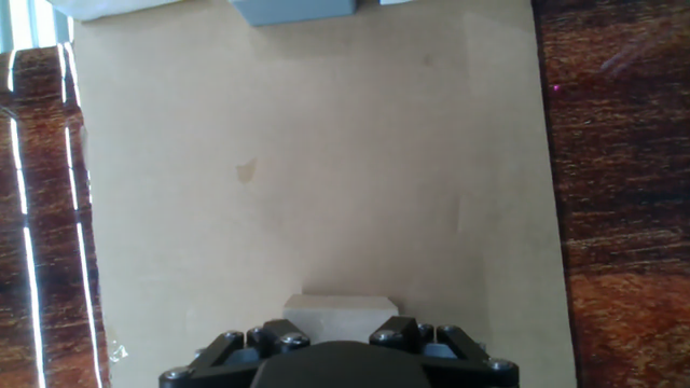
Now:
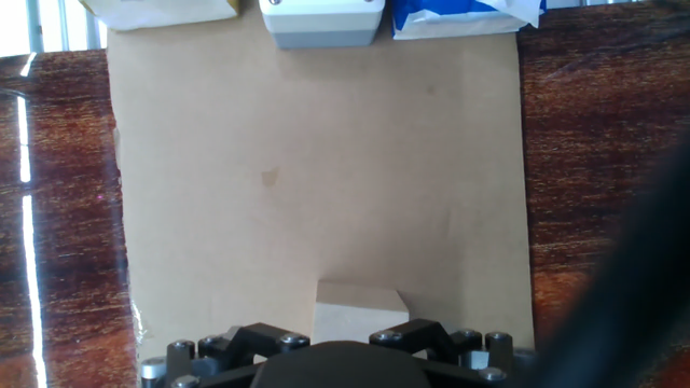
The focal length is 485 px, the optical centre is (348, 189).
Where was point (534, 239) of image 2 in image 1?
[567, 234]
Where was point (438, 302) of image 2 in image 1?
[449, 313]
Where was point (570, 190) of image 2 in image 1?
[611, 171]
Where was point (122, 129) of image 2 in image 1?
[89, 128]
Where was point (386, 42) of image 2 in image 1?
[372, 8]
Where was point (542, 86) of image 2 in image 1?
[567, 48]
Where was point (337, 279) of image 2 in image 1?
[328, 287]
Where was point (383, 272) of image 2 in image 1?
[381, 277]
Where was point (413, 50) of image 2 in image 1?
[405, 15]
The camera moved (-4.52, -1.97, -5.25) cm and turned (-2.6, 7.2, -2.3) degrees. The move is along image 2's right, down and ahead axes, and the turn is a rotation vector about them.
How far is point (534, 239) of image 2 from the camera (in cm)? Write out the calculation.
Match in image 1: (567, 234)
Lens distortion: small
Corrected for the turn = (567, 234) rotated by (2.6, -7.2, 2.3) degrees = (495, 217)
Shift in x = 495 − 534 = -39 px
Pixels from centre = 495 − 348 = 147 px
Depth = (focal length × move right − pixels from centre × move ahead) ÷ shift = (485 × (-4.52) − 147 × (-5.25)) ÷ (-39) = (-2192.2 − (-771.75)) ÷ (-39) = -1420.45 ÷ (-39) = 36.4 cm
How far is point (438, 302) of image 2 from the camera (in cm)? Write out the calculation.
Match in image 1: (449, 313)
Lens distortion: small
Corrected for the turn = (449, 313) rotated by (2.6, -7.2, 2.3) degrees = (382, 290)
Shift in x = 382 − 438 = -56 px
Pixels from centre = 382 − 348 = 34 px
Depth = (focal length × move right − pixels from centre × move ahead) ÷ shift = (485 × (-4.52) − 34 × (-5.25)) ÷ (-56) = (-2192.2 − (-178.5)) ÷ (-56) = -2013.7 ÷ (-56) = 36.0 cm
